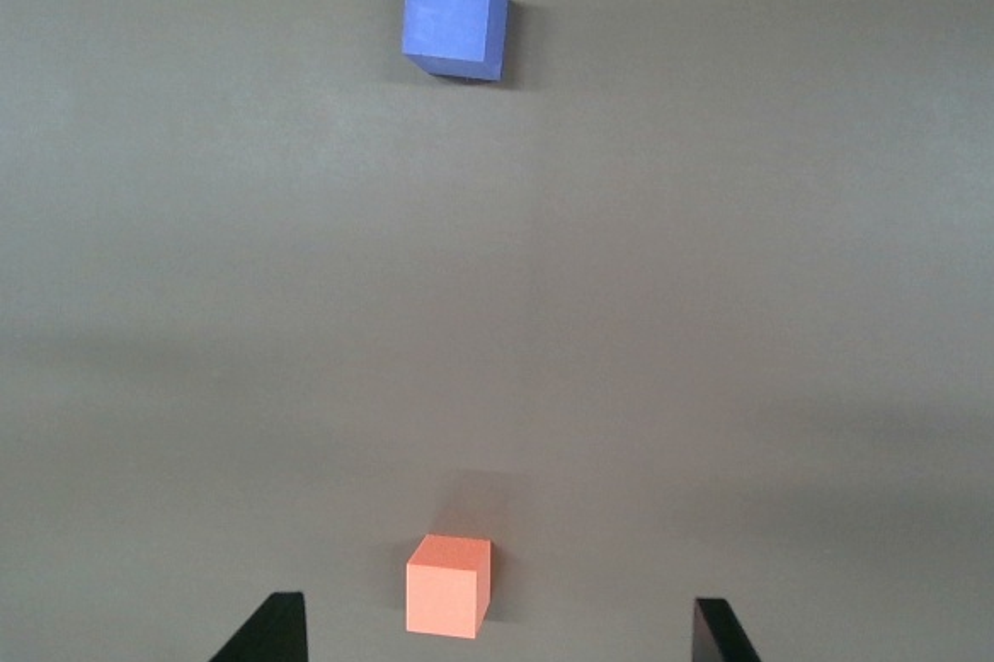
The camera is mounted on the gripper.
1. Is the blue block on the gripper's right or left side?
left
2. Measure how far the blue block sits above or below the gripper's centerline in the wrist view. Report lengths in centimetres.
27.6 centimeters up
3. Along the direction of approach, how far does the blue block lie ahead of the tips? Report lengths in centimetres.
31.8 centimeters
